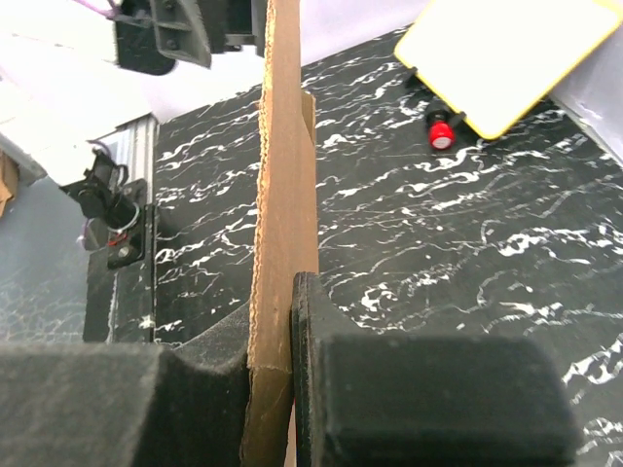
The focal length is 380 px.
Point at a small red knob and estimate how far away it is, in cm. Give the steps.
Position in the image: (440, 133)
Edges: (441, 122), (441, 149)
Size in pixels = 149 − 122 = 27 px
Actual size ≈ 4.2 cm
Depth = focal length × actual size / size in pixels = 380 × 4.2 / 27 = 59.1 cm
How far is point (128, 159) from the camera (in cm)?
82.7
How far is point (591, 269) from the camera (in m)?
0.455
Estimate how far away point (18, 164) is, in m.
0.893
